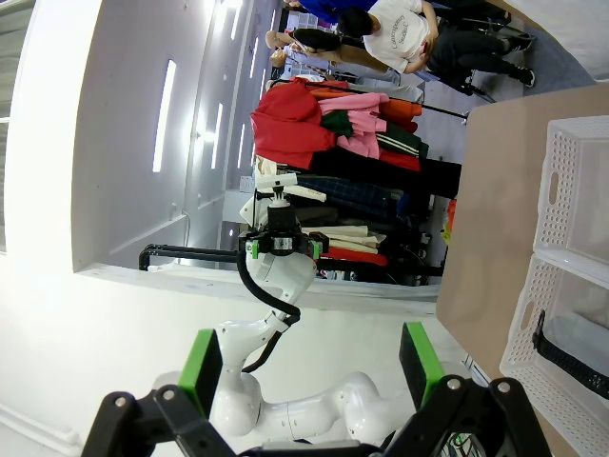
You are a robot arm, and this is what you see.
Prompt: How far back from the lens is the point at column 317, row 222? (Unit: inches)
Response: 74.6

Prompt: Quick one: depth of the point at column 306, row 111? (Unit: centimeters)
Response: 171.9

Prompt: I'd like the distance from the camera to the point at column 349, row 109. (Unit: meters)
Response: 1.742

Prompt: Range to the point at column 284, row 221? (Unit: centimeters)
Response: 61.8

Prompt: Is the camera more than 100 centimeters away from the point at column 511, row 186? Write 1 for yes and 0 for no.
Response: 0

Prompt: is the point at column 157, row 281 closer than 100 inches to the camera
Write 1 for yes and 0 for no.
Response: 1

